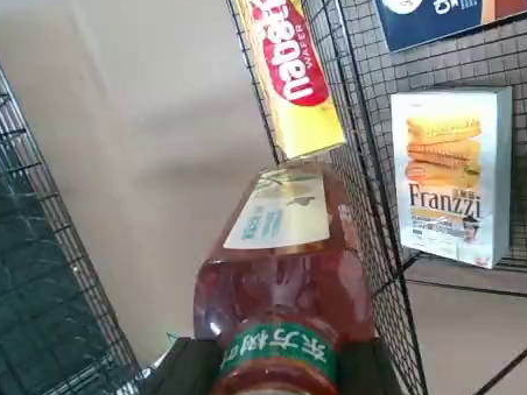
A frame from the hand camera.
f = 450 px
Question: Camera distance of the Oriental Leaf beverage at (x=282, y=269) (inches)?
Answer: 5.9in.

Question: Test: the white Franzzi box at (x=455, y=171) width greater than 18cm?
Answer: No.

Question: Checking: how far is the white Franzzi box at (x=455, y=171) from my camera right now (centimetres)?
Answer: 39.5cm.

